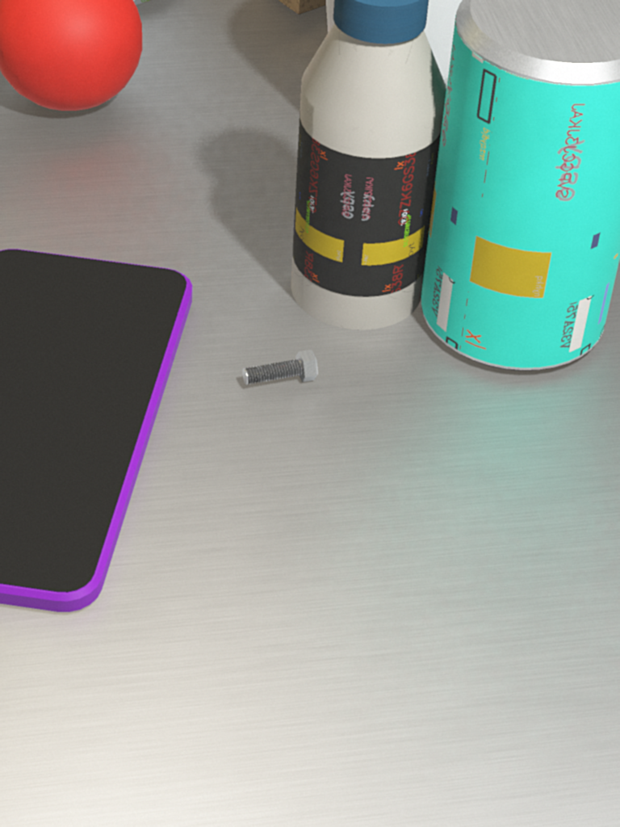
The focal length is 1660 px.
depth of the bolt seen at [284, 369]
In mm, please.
560
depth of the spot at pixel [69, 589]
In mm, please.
482
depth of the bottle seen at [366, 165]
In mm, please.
539
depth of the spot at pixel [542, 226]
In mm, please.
528
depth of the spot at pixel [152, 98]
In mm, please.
690
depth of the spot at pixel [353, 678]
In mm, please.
474
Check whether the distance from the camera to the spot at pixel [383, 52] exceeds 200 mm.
yes
